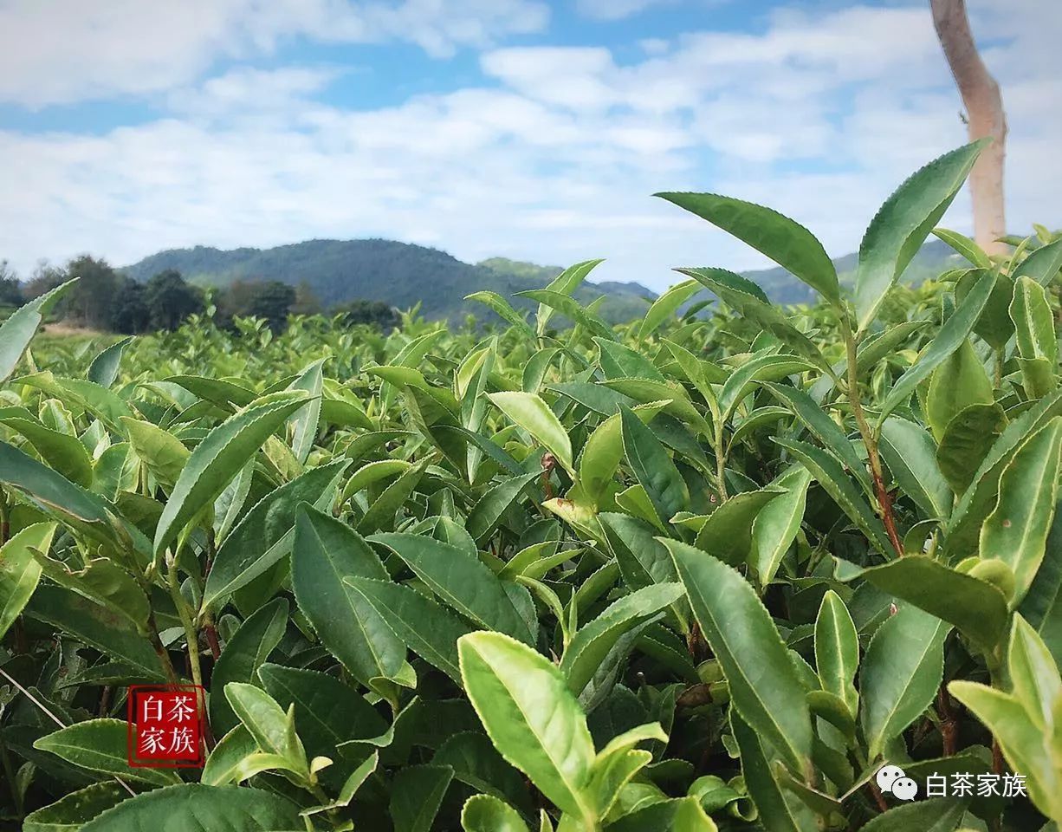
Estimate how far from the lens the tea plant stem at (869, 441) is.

Approx. 50.2 cm.

